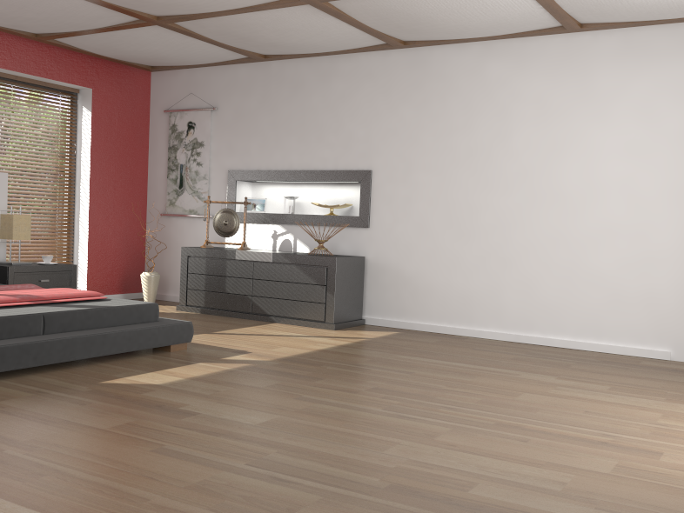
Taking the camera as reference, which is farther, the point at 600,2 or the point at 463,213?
the point at 463,213

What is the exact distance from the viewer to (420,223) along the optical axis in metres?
6.62

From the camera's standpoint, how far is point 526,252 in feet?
20.2

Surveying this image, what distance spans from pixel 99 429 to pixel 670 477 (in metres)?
2.19

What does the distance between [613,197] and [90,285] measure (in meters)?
4.90

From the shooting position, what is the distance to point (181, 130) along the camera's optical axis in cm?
793

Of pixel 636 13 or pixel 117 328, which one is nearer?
pixel 117 328

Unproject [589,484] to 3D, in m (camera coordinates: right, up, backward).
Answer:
(0.86, -0.80, -2.71)

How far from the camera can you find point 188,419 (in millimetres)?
3300

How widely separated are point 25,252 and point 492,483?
5694 mm

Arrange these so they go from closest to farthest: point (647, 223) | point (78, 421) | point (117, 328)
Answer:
point (78, 421) < point (117, 328) < point (647, 223)

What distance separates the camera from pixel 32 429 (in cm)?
303

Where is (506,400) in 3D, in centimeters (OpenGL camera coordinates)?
(85, -75, -402)

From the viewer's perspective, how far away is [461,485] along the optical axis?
8.62 feet

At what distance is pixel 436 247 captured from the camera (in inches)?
258

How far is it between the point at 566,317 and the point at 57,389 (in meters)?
3.87

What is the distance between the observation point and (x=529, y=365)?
16.8ft

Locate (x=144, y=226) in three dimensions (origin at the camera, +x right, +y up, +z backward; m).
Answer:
(-2.11, 0.32, -8.20)

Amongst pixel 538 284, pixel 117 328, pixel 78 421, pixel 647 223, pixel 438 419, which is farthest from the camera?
pixel 538 284

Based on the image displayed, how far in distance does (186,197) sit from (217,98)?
105 cm

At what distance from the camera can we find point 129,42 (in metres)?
6.47

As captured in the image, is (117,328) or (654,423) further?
(117,328)

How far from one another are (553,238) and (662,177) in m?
0.88
